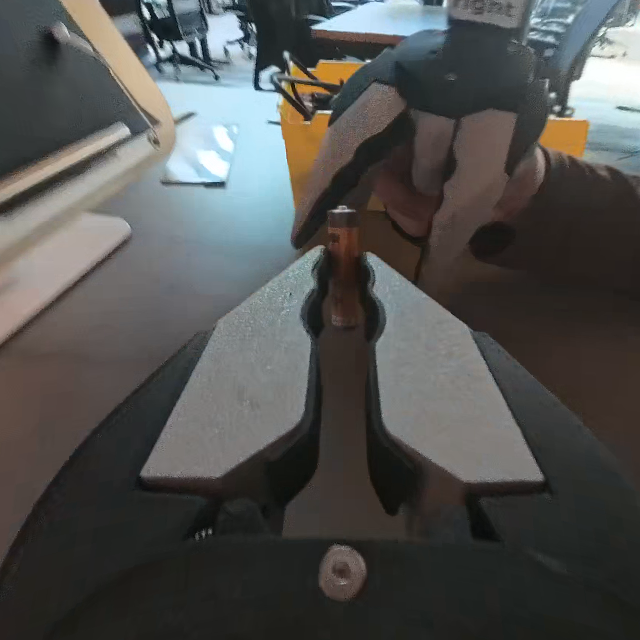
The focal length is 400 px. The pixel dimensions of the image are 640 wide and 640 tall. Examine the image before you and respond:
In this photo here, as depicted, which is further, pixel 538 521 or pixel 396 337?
pixel 396 337

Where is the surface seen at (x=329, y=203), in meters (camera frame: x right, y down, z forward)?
(0.005, -0.052, 0.172)

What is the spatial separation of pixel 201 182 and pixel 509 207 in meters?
0.343

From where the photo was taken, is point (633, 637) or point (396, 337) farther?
point (396, 337)

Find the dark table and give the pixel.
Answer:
(203, 279)

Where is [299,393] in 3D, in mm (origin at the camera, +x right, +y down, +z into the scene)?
(-4, 14, 81)

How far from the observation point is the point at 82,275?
0.341 meters

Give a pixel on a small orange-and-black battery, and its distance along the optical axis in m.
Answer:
(342, 243), 0.137 m

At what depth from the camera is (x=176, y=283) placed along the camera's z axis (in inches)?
13.12

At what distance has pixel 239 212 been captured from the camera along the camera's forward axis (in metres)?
0.417

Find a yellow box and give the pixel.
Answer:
(313, 149)

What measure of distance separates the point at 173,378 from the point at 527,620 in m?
0.070

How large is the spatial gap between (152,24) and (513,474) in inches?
167.40

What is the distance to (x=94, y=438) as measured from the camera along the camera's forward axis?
0.075 m

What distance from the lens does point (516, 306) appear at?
1.017 ft

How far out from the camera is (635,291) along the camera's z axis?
31.0 centimetres

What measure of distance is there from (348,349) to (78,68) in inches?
11.18

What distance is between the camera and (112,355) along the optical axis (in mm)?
280

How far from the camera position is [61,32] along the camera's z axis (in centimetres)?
28.0
